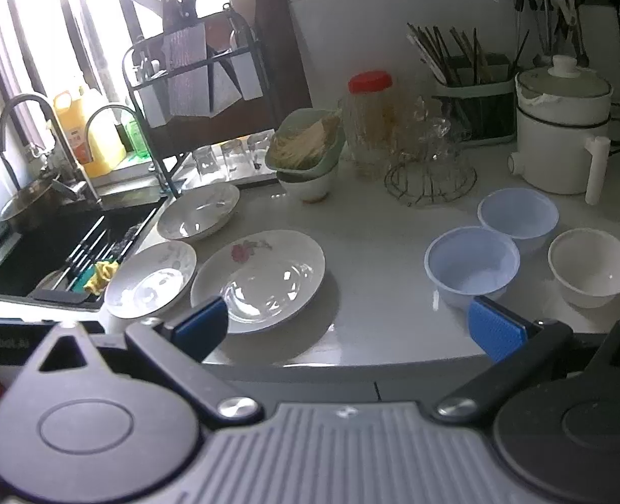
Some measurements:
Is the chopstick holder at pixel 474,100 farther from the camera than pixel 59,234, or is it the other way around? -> pixel 59,234
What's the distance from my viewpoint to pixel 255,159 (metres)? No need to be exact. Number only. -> 0.81
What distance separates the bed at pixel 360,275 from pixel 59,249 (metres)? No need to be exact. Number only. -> No bed in view.
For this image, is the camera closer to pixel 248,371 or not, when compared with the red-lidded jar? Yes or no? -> Yes.
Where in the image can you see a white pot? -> 562,133
